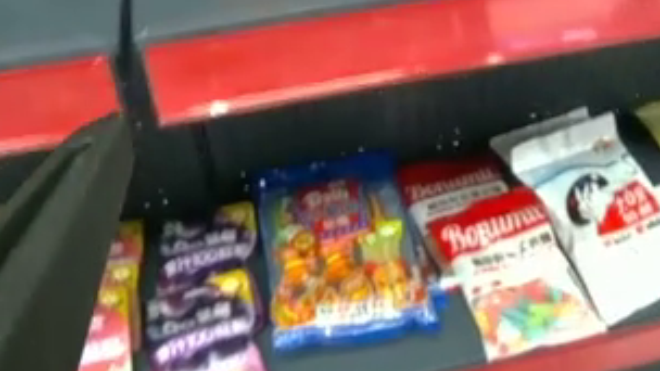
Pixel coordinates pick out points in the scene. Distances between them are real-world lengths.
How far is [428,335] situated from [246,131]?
282 mm

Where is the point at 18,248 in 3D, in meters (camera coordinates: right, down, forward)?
(-0.042, 0.009, 0.098)

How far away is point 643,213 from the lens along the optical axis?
0.706 metres

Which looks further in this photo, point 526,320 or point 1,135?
point 526,320

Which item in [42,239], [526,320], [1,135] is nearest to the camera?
[42,239]

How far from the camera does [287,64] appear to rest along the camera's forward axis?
1.194 ft

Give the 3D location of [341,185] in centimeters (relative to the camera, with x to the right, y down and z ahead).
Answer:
(1.3, 0.1, 76.2)

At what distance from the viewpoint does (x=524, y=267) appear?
67.5cm

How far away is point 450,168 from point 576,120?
0.160 m

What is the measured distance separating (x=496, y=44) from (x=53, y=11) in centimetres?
23.8

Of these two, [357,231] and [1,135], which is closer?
[1,135]

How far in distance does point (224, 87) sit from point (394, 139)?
18.06 inches

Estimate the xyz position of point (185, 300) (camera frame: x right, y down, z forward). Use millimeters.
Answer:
(-140, 113, 700)

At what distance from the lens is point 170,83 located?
360 millimetres

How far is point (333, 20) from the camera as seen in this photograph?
36.0cm

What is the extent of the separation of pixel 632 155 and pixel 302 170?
38.0 cm

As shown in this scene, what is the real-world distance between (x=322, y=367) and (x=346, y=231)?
0.141m

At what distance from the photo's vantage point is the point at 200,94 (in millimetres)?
364

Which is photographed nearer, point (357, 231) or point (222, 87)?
point (222, 87)

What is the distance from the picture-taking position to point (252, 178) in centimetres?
79.0

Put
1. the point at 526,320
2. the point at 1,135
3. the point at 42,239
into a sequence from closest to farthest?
the point at 42,239
the point at 1,135
the point at 526,320

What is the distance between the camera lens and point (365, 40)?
36.5cm

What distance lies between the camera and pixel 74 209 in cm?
10.6
